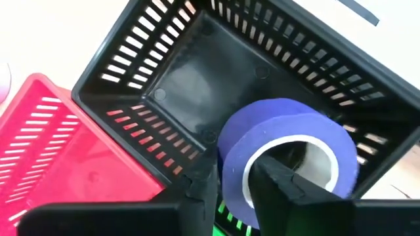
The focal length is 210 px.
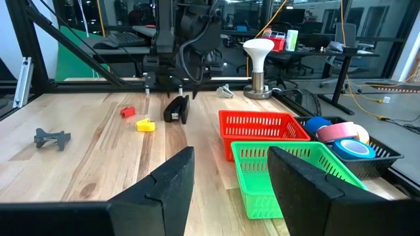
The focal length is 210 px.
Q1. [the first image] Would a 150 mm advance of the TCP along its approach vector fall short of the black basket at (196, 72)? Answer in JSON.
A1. {"result": false}

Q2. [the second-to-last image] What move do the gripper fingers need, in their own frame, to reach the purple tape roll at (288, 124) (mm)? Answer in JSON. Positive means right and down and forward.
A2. {"right_mm": 18, "down_mm": -25, "forward_mm": -22}

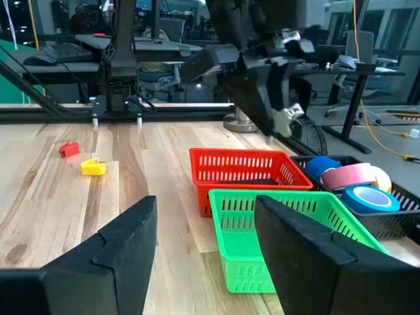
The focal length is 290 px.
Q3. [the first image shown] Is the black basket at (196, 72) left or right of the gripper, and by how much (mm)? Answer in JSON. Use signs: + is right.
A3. {"right_mm": -23}

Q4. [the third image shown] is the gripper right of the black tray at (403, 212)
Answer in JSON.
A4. {"result": false}

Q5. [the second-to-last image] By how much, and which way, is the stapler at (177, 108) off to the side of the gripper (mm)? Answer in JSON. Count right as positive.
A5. {"right_mm": -103}

